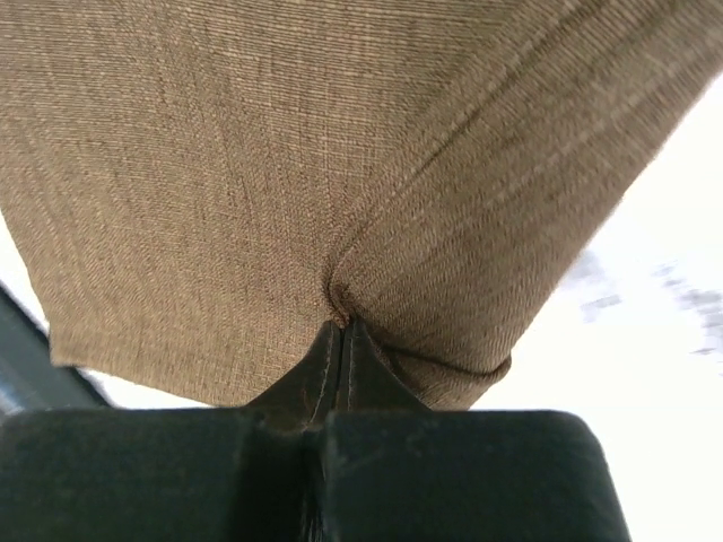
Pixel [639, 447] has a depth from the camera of fifteen centimetres.
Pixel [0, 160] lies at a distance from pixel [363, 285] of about thirteen centimetres.
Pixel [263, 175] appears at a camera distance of thirteen centimetres.
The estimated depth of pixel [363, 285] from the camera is fourteen centimetres.
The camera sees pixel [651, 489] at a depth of sixteen centimetres.
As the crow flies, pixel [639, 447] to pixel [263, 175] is fifteen centimetres.
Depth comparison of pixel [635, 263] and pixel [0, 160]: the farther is pixel [0, 160].
